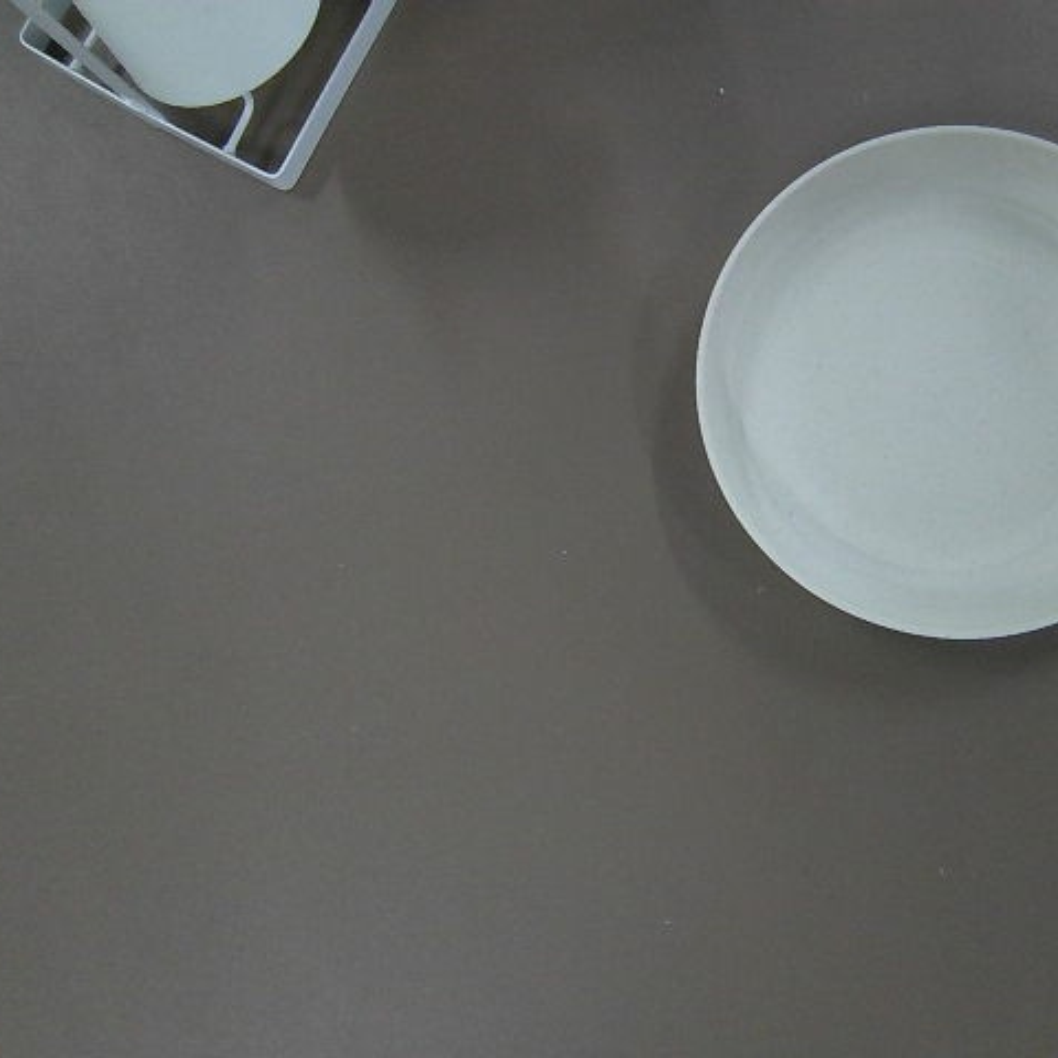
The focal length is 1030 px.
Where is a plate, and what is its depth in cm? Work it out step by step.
Location: (959, 378)
Edges: (959, 126), (959, 638)
Span in pixels = 638 - 126 = 512 px
Physical span: about 20.0 cm
Depth = focal length * physical span / span in pixels = 1030 * 20.0 / 512 = 40.2 cm
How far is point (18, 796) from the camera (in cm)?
43.0
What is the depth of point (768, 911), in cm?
41.1
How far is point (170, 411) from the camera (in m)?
0.44
